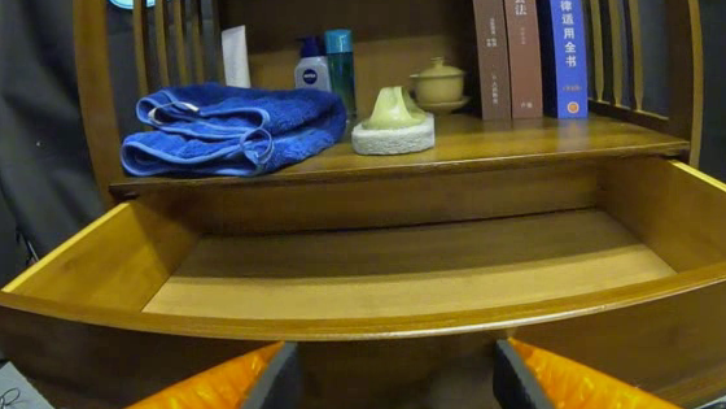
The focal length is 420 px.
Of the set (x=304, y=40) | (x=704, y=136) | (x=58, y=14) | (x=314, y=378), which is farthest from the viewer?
(x=58, y=14)

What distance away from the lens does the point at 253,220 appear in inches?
18.62

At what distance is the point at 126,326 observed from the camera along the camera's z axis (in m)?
0.15

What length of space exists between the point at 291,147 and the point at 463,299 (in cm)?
20.0

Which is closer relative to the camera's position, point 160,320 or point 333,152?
point 160,320

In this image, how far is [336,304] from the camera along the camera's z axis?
1.137ft

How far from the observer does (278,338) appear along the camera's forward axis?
139 mm

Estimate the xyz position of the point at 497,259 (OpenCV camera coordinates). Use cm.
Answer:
(12.5, 6.0, 38.1)

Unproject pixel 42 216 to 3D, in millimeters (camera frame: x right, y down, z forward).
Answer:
(-992, 62, 1029)

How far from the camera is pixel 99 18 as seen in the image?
0.29 m

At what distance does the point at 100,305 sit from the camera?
28.9 centimetres

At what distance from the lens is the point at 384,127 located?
0.35m

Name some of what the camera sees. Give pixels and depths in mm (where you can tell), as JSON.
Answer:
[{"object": "small lidded beige cup", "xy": [438, 81], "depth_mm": 519}, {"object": "wooden countertop", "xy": [517, 139]}, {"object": "folded blue terry towel", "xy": [227, 133], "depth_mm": 341}]

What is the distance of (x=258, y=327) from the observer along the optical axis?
0.14 metres

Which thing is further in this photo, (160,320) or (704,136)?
(704,136)

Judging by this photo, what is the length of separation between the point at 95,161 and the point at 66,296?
146 millimetres

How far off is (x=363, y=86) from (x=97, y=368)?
0.58 m

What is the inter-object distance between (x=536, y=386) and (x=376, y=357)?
0.06m
